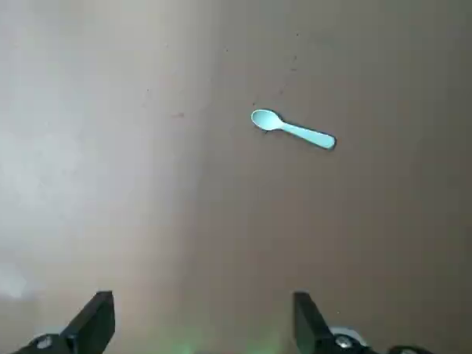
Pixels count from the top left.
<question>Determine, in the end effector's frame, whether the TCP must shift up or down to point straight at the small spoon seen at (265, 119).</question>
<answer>up</answer>
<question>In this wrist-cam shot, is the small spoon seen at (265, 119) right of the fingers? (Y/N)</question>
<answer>Y</answer>
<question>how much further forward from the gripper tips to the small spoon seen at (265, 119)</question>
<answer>39.8 cm</answer>
